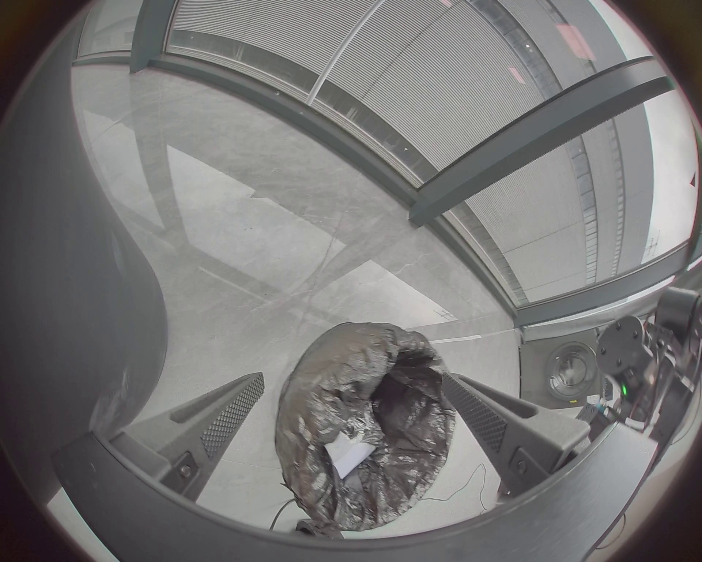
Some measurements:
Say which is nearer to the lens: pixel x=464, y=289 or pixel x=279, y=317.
pixel x=279, y=317
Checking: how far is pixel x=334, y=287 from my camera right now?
462mm
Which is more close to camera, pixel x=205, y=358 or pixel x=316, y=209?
pixel x=205, y=358
